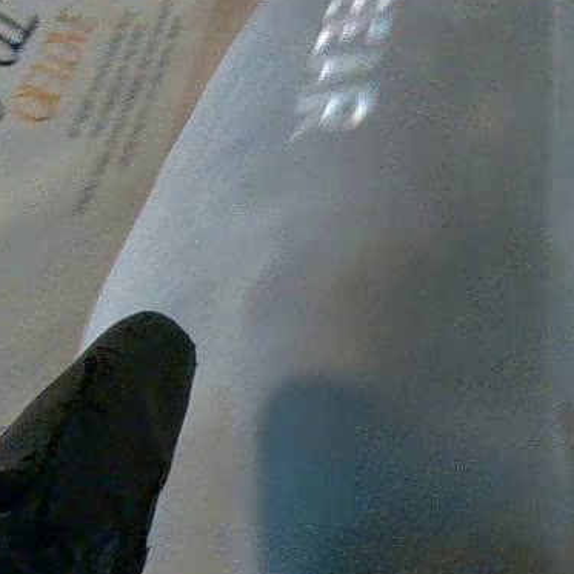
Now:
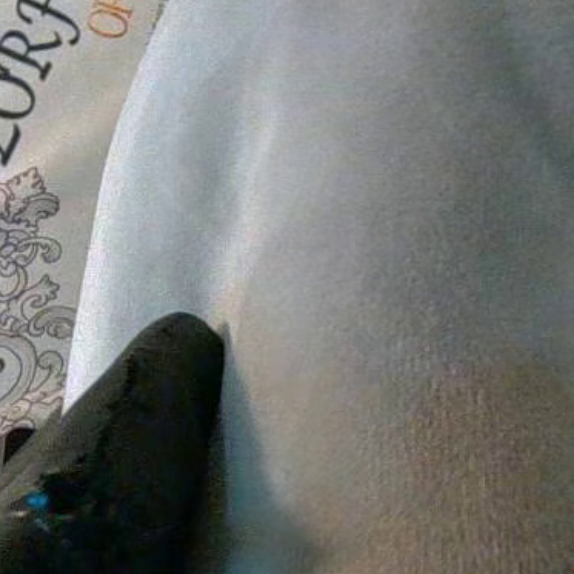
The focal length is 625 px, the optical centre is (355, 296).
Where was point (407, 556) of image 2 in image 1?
out of view
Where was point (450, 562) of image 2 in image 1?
out of view
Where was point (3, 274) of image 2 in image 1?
out of view
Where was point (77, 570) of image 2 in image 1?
on the gripper
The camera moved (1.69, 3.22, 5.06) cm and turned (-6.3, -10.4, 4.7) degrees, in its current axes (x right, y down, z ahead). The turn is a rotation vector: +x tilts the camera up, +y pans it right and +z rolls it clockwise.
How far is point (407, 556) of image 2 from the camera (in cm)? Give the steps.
Match in image 1: out of view, so can't triangulate
Estimated depth: about 6.2 cm
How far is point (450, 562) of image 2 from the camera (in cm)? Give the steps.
Match in image 1: out of view, so can't triangulate
Estimated depth: about 6.1 cm
